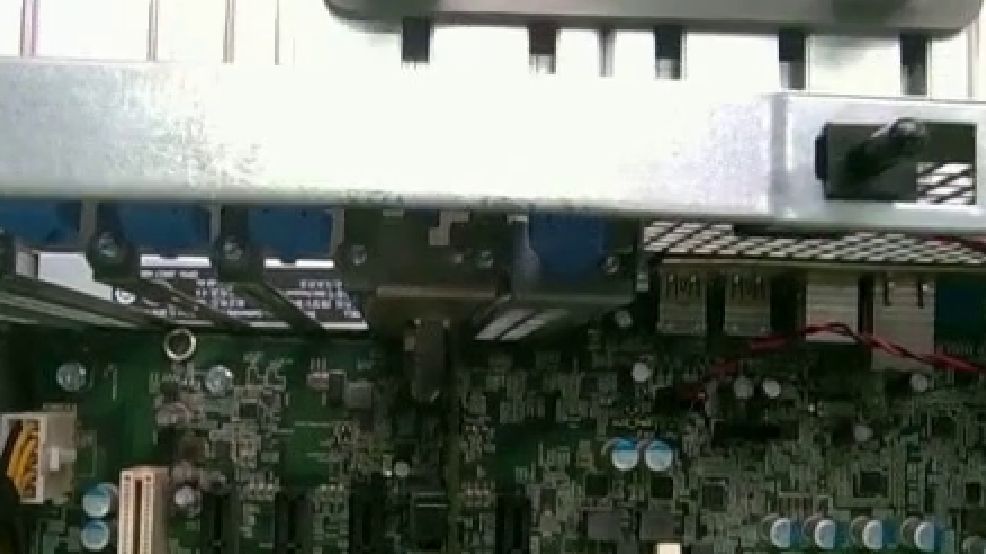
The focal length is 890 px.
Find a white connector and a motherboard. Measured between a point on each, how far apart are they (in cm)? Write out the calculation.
White connector: pixel (43, 478), depth ~ 22.7 cm
Motherboard: pixel (768, 539), depth ~ 24.8 cm
Gap in the image plane ~ 19.5 cm
Depth gap = 24.8 - 22.7 = 2.1 cm
Distance = sqrt(gap in the image plane**2 + depth gap**2) = sqrt(19.5**2 + 2.1**2) = 19.6 cm
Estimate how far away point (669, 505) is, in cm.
25.1
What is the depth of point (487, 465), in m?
0.25
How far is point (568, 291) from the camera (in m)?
0.14
